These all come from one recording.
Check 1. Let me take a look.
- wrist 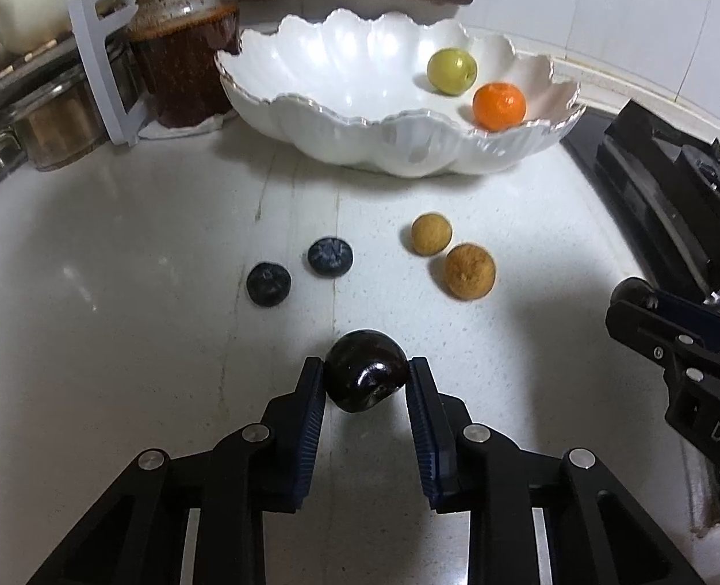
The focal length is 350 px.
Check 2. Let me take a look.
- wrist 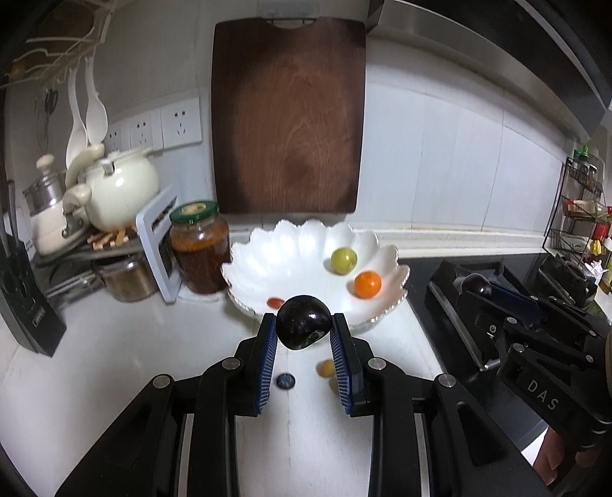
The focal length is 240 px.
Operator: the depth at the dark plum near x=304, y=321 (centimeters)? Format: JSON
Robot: {"estimate_cm": 11.2}
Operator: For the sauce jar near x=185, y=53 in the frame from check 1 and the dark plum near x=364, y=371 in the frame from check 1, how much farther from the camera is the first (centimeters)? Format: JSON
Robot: {"estimate_cm": 9.7}
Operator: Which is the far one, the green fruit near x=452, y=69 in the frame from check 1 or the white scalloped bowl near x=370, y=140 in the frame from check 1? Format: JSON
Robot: {"estimate": "green fruit"}
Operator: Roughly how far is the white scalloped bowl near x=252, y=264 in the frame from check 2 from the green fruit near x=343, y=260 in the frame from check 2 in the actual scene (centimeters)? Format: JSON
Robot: {"estimate_cm": 15.9}
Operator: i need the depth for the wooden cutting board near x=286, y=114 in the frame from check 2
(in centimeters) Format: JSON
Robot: {"estimate_cm": 34.4}
